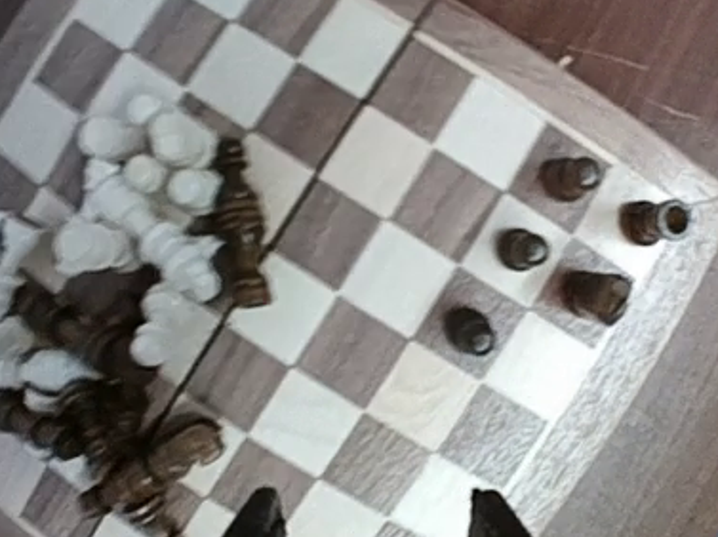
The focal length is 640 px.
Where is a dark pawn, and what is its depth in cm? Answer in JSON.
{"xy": [465, 324], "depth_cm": 21.1}
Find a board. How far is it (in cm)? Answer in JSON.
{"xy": [398, 124], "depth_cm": 22.6}
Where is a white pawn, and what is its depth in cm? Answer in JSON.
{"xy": [107, 138], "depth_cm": 19.5}
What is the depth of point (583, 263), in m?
0.222
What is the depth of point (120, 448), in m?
0.203
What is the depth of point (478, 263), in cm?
22.1
